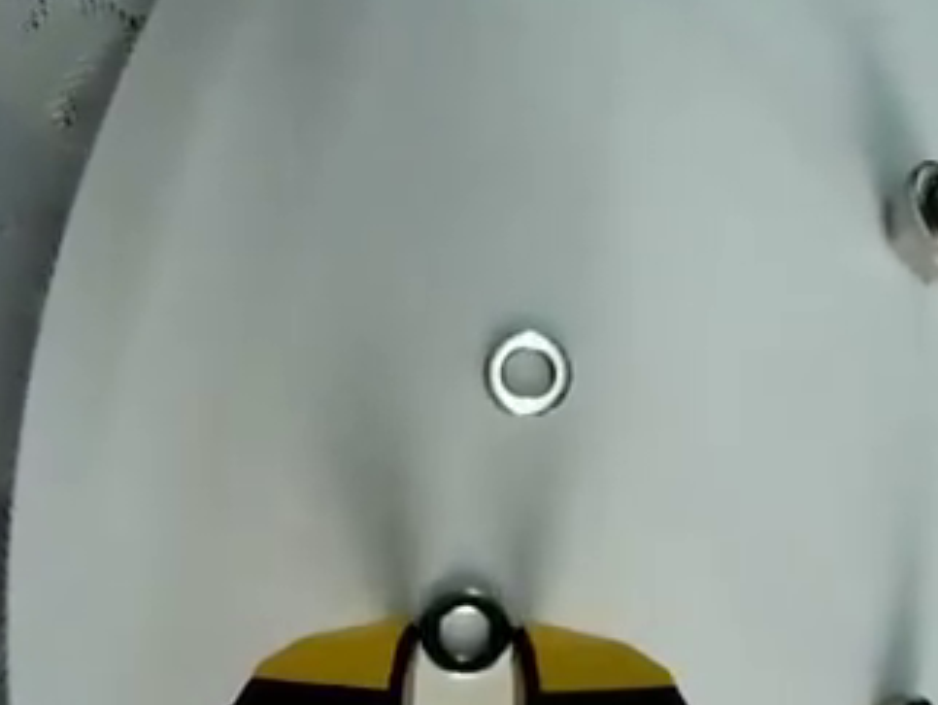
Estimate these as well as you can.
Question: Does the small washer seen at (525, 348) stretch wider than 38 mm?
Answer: No.

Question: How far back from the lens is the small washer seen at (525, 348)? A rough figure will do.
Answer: About 0.13 m.

